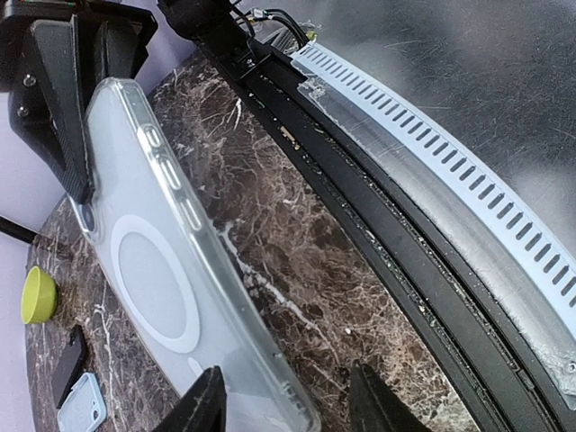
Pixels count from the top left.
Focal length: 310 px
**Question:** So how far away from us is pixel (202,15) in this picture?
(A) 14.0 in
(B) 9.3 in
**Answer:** (A) 14.0 in

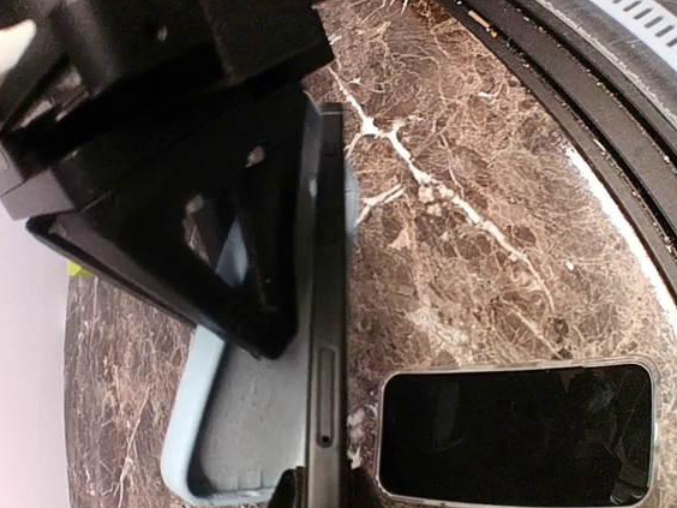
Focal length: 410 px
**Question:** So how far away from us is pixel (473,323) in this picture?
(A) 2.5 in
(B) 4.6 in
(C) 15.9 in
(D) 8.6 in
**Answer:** (D) 8.6 in

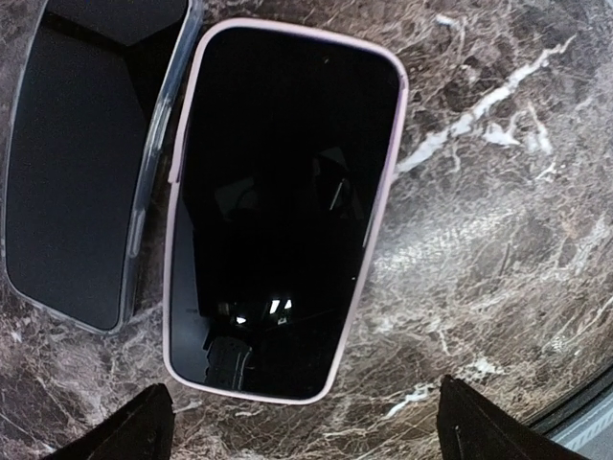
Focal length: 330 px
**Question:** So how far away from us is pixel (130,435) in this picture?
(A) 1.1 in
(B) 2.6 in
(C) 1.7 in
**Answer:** (B) 2.6 in

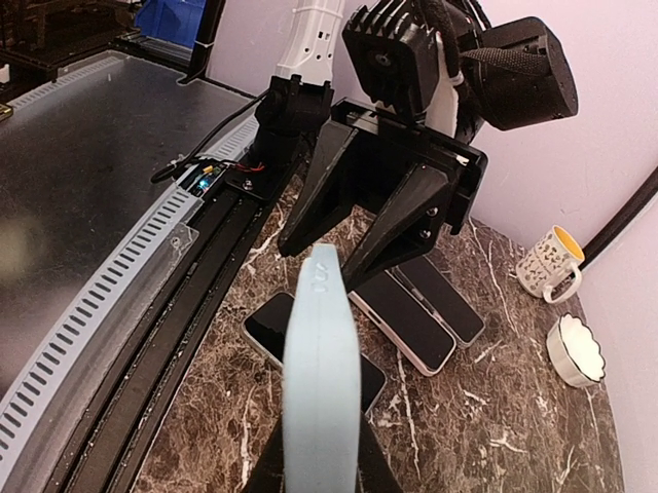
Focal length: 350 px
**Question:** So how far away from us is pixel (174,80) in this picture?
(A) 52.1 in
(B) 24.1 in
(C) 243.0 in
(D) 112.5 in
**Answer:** (B) 24.1 in

